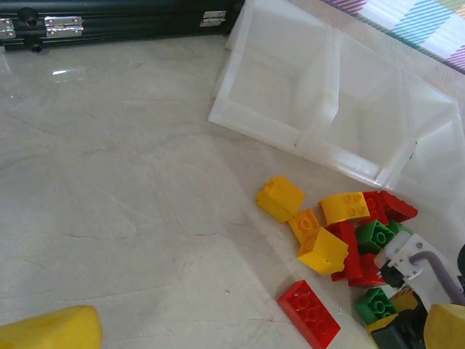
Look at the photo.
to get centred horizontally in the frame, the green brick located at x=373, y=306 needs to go left.
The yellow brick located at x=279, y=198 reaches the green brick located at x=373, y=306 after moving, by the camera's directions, 11 cm to the right, 12 cm down and 1 cm forward.
